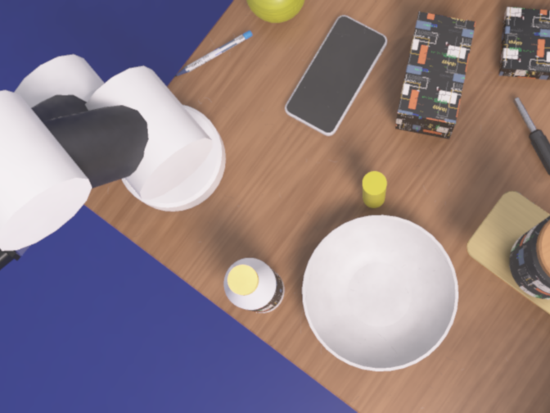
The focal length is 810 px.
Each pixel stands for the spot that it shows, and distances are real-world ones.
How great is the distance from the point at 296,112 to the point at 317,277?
204 millimetres

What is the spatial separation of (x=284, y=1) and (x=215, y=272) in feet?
1.087

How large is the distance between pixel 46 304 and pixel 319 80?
3.223 ft

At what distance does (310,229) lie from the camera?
3.174 feet

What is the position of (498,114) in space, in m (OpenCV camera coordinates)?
(0.268, -0.111, 0.966)

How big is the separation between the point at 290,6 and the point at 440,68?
0.639ft

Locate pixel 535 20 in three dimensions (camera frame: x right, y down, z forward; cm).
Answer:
(30.9, -22.0, 95.2)

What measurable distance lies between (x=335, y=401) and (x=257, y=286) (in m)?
0.879

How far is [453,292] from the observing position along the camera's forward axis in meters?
0.895

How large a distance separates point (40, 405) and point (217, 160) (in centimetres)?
96.4

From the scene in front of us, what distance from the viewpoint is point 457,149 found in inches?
37.96

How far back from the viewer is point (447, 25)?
0.919 meters

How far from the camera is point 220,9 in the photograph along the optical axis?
5.901 ft

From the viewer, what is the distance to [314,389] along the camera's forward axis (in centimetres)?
163.7

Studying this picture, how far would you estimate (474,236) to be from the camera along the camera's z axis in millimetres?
868

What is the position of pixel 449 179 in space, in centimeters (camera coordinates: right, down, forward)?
(20.8, -3.2, 95.9)

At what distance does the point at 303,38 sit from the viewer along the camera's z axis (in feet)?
3.310

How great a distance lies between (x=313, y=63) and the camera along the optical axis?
3.259ft
